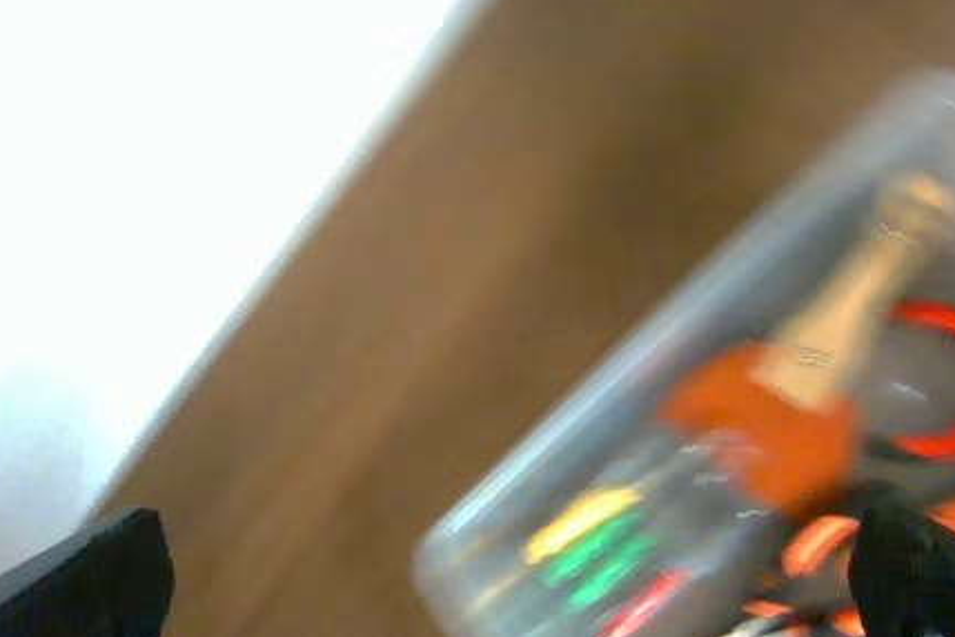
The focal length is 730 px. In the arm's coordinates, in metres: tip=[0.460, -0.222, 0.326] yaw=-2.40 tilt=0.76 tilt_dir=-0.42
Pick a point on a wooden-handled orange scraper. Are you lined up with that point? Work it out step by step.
Wooden-handled orange scraper: at (764, 404)
Where the gripper would land if it went straight down: (723, 480)
Error right in the image ~ 0.024 m
Error up in the image ~ 0.040 m
Image right, in the arm's axes = (cos(yaw), sin(yaw)) = (cos(-2.40), sin(-2.40)) = (-0.737, -0.675)
Image up, in the arm's axes = (-sin(yaw), cos(yaw)) = (0.675, -0.737)
Move = error right * image right + error up * image up = 0.024 * (-0.737, -0.675) + 0.040 * (0.675, -0.737) = (0.009, -0.046) m
Target = tip + move = (0.460, -0.222) + (0.009, -0.046) = (0.469, -0.268) m
Length of the move = sqrt(0.009**2 + (-0.046)**2) = 0.047 m
Lined up (within 0.02 m)? 0.047 >= 0.02, so no
